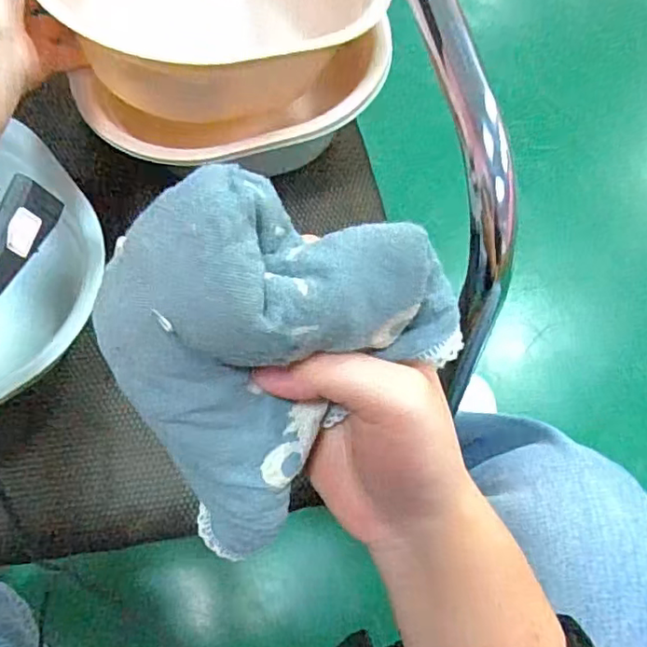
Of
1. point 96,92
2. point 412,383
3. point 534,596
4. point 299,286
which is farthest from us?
point 96,92

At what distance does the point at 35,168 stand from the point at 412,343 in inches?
13.60

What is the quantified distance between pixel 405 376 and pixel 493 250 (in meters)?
0.131

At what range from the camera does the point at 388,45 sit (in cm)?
44.1

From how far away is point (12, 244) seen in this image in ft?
1.010

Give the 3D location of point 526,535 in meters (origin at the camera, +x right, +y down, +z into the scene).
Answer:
(0.111, 0.116, 0.325)

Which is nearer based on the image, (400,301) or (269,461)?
(400,301)

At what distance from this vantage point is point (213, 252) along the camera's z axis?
0.175 meters

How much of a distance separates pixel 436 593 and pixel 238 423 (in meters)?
0.106

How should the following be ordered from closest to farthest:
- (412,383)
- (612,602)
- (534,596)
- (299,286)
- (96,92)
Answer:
(299,286)
(412,383)
(534,596)
(612,602)
(96,92)

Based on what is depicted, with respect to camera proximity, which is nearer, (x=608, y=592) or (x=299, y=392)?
(x=299, y=392)

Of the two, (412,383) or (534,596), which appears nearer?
(412,383)

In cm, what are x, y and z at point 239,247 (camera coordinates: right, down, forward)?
(-2.5, -2.3, 17.6)

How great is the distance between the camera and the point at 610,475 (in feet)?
1.133

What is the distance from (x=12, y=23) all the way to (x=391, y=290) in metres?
0.290

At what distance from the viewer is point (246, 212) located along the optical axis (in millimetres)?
179

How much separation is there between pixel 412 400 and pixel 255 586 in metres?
0.718

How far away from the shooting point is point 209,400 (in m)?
0.207

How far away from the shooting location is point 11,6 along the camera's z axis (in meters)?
0.332

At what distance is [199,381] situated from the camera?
20.2cm

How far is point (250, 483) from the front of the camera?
0.717 ft

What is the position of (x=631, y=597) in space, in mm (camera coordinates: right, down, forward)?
(159, 141, 305)

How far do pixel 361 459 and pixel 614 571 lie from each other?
183 mm
